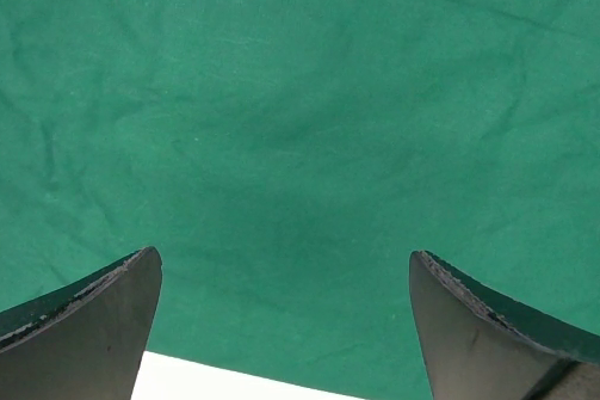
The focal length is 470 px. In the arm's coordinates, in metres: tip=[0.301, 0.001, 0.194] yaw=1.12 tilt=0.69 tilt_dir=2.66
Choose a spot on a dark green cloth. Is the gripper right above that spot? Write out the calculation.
Dark green cloth: pixel (304, 92)
Going straight down, the gripper lands at: (292, 179)
Error right in the image ≈ 0.008 m
Error up in the image ≈ 0.058 m
Image right, in the arm's axes = (cos(yaw), sin(yaw)) = (cos(1.12), sin(1.12)) = (0.436, 0.900)
Image up, in the arm's axes = (-sin(yaw), cos(yaw)) = (-0.900, 0.436)
Move = error right × image right + error up × image up = 0.008 × (0.436, 0.900) + 0.058 × (-0.900, 0.436) = (-0.049, 0.032) m
Target = tip + move = (0.301, 0.001) + (-0.049, 0.032) = (0.252, 0.033) m
Distance to move = √((-0.049)² + 0.032²) = 0.059 m
Lined up (within 0.02 m)? 0.059 ≥ 0.02, so no
